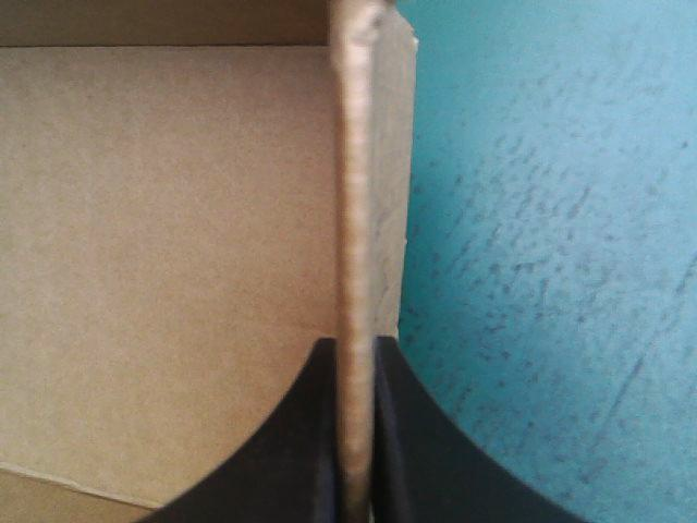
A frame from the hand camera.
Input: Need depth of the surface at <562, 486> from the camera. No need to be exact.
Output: ~21 cm
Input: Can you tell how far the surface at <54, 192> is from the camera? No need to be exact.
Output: ~20 cm
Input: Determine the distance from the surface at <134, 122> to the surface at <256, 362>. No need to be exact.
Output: ~10 cm
